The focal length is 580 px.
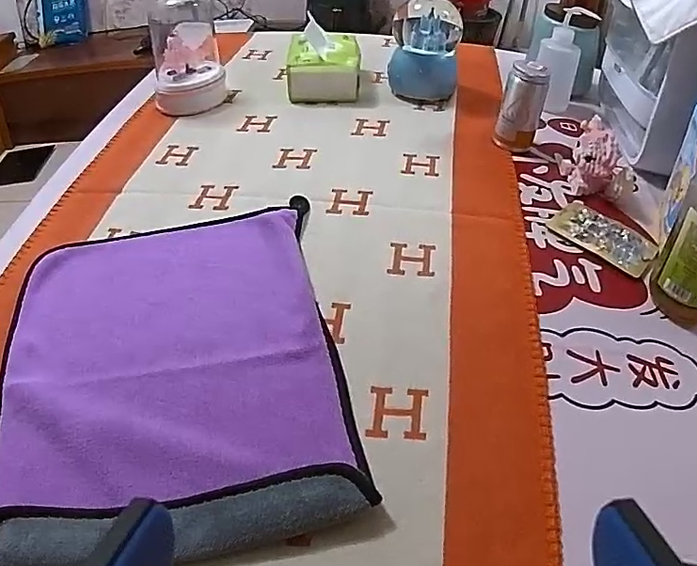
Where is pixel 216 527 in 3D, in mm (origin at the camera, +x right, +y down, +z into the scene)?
(-86, 153, 335)

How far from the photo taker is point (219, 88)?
2.560 feet

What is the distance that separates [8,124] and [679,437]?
8.889 ft

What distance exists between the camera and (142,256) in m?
0.539

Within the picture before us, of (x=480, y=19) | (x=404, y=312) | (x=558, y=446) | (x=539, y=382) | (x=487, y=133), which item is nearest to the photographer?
(x=558, y=446)

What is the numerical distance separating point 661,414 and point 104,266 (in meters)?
0.523

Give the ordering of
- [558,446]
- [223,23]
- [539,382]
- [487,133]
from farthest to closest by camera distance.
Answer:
1. [223,23]
2. [487,133]
3. [539,382]
4. [558,446]

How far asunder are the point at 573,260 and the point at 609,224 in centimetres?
8.1

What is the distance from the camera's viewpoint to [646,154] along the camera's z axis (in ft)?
2.140

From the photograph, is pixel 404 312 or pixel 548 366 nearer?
pixel 548 366

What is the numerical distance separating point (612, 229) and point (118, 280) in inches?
20.17

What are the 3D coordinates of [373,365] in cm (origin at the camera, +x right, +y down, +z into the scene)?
(2.0, 6.5, 45.2)

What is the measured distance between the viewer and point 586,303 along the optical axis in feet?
1.669

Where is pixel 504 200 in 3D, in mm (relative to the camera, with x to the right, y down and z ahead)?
(173, -94, 623)

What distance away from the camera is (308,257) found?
1.794 feet

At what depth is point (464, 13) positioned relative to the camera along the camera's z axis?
1.753 meters

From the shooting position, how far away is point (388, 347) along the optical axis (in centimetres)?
46.5

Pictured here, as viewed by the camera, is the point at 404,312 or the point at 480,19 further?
the point at 480,19

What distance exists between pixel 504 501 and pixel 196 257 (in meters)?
0.353

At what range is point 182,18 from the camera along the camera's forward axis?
70.2 cm

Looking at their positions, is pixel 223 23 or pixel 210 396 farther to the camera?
pixel 223 23

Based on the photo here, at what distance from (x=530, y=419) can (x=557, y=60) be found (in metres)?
0.577

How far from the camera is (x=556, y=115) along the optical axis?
2.627ft
